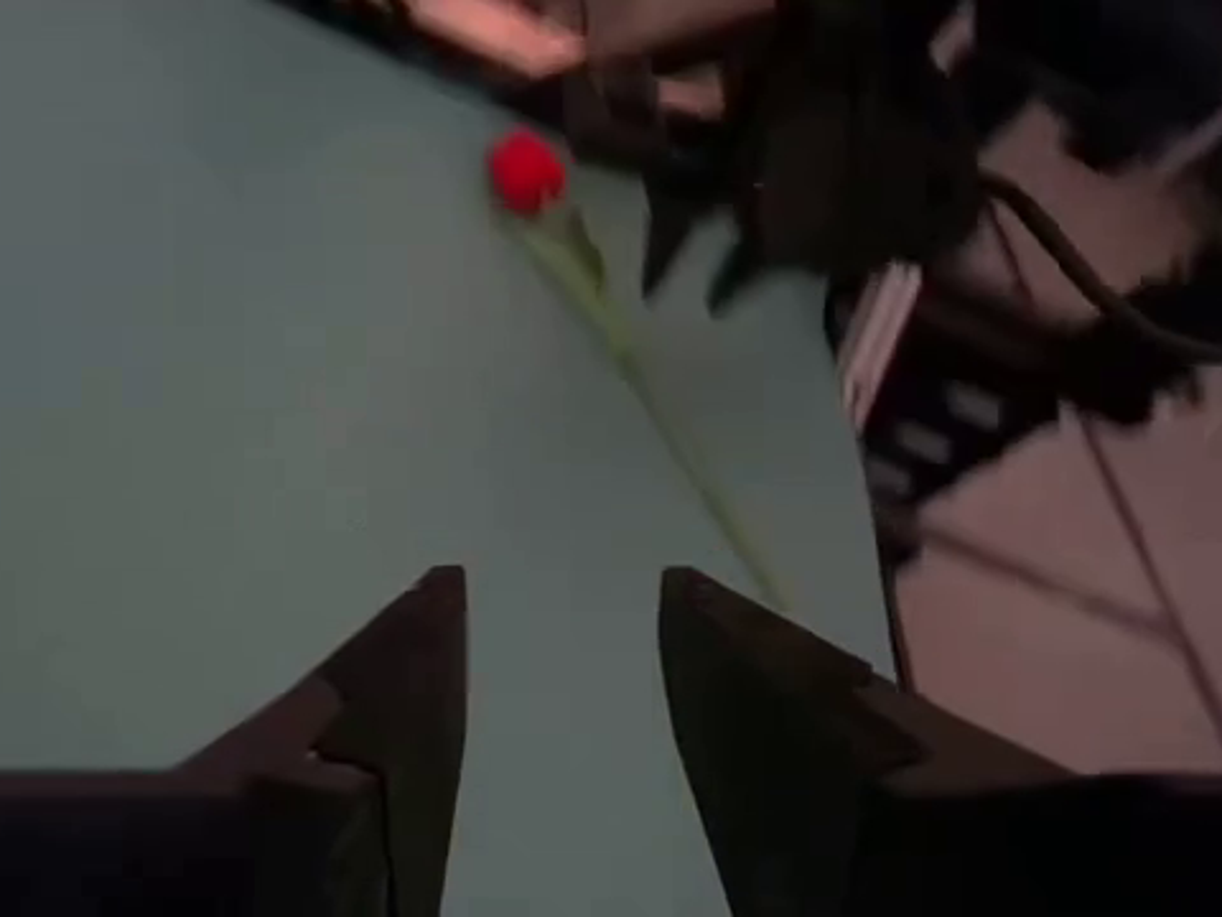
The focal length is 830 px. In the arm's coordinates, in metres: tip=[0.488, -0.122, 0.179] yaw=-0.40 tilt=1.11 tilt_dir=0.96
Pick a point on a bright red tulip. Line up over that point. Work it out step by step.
Bright red tulip: at (528, 174)
Where the gripper would land: (288, 904)
Offset right in the image ≈ 0.057 m
Offset up in the image ≈ 0.345 m
Image right, in the arm's axes = (cos(yaw), sin(yaw)) = (cos(-0.40), sin(-0.40)) = (0.921, -0.389)
Image up, in the arm's axes = (-sin(yaw), cos(yaw)) = (0.389, 0.921)
Move = offset right × image right + offset up × image up = 0.057 × (0.921, -0.389) + 0.345 × (0.389, 0.921) = (0.187, 0.296) m
New position = tip + move = (0.488, -0.122) + (0.187, 0.296) = (0.675, 0.174) m
Distance to move = √(0.187² + 0.296²) = 0.350 m
Lined up already (within 0.02 m)? 0.350 ≥ 0.02, so no
